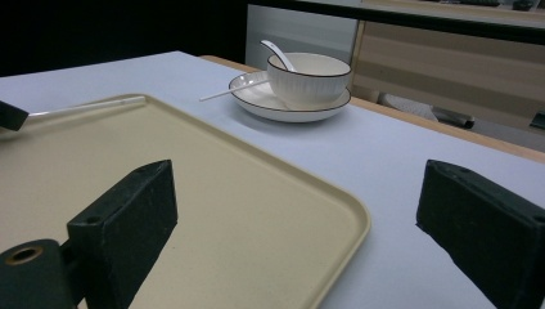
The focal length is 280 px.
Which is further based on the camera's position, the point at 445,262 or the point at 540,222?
the point at 445,262

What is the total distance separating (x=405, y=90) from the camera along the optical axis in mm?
1296

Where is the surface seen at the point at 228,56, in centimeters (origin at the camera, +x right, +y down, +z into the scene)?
(-27.1, -60.5, 172.3)

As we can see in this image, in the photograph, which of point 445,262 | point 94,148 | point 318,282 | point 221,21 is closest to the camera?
point 318,282

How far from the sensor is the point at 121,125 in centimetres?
34.1

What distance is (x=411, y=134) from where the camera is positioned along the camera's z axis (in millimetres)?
376

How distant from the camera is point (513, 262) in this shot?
0.211ft

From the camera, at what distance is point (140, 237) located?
7.1cm

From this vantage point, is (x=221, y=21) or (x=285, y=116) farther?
(x=221, y=21)

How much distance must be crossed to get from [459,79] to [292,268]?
1283 millimetres

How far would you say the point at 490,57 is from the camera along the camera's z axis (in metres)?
1.054

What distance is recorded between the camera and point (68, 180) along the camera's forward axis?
0.250 m

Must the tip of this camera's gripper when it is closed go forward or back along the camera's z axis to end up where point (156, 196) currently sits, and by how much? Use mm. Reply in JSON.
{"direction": "back", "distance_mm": 33}

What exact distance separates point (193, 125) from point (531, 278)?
330mm

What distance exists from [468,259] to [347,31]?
63.08 inches

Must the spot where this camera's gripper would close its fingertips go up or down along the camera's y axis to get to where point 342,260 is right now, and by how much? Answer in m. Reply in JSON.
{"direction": "down", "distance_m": 0.065}

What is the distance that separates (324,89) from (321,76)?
1.7cm

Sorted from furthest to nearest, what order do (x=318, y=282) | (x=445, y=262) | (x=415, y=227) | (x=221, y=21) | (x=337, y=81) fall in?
(x=221, y=21), (x=337, y=81), (x=415, y=227), (x=445, y=262), (x=318, y=282)

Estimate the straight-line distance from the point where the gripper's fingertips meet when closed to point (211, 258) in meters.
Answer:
0.115

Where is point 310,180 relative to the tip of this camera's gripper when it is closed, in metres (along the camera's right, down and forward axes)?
(0.027, 0.018, 0.148)

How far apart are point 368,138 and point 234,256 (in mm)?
241

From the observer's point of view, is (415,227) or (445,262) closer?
(445,262)

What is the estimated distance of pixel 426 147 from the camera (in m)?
0.346

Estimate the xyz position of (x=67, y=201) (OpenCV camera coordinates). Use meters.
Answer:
(-0.169, 0.039, 0.229)

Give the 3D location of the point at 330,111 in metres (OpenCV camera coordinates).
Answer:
(0.075, -0.055, 0.358)

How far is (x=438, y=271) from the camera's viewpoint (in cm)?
19.6

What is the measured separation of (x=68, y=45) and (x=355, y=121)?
1137mm
